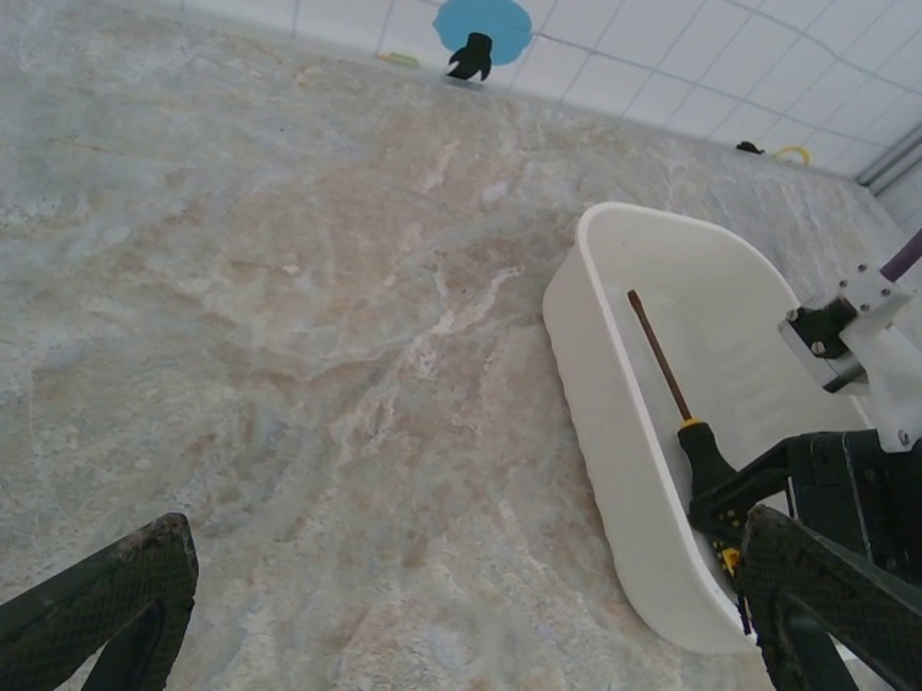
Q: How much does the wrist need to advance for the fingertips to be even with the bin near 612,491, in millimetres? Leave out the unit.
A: 135
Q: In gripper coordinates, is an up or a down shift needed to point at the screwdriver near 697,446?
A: down
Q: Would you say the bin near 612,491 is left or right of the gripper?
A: right
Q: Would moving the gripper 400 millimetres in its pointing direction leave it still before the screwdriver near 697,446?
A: no
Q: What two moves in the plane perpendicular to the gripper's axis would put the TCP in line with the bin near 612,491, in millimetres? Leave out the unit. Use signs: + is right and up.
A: (70, -109)
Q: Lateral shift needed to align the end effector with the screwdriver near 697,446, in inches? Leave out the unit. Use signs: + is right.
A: 5.2
